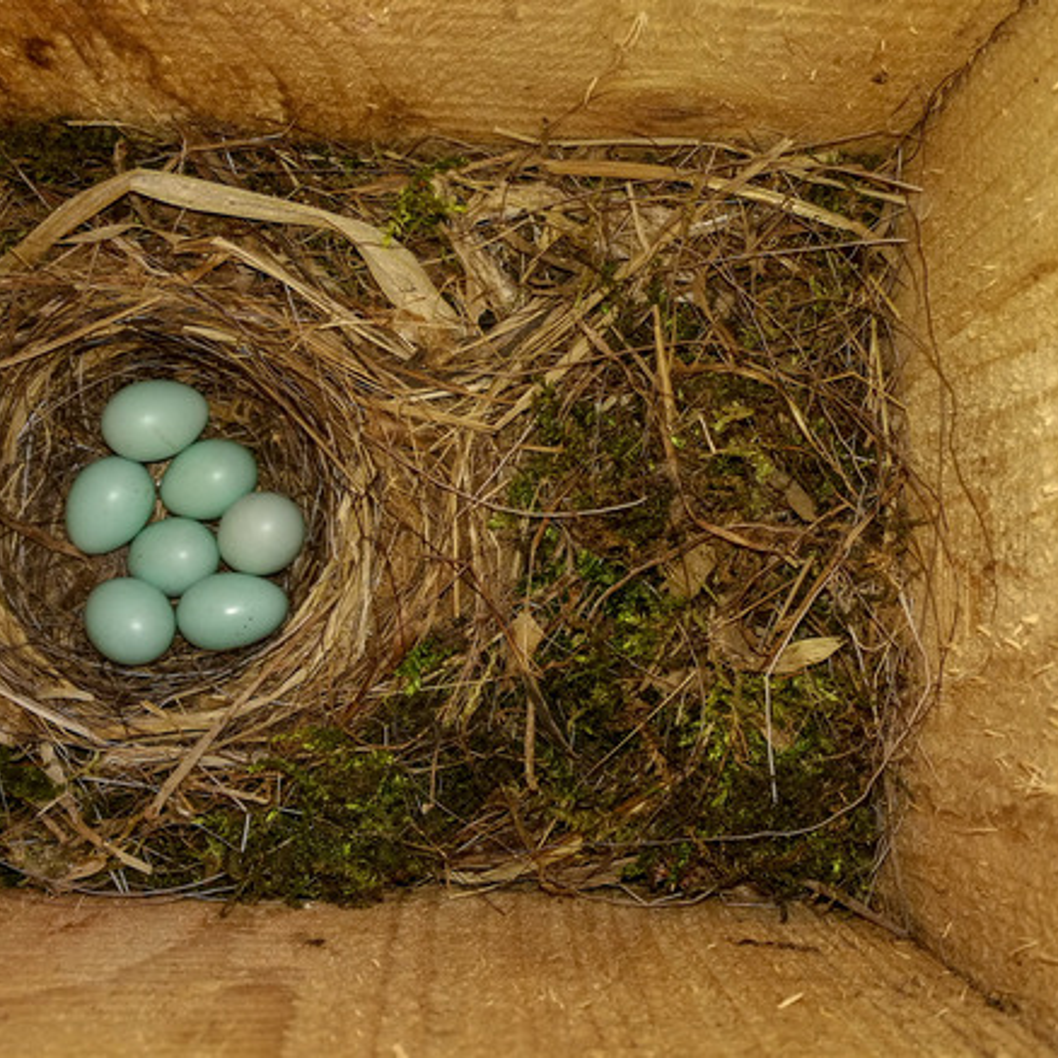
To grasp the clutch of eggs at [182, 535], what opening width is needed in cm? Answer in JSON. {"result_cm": 4.4}
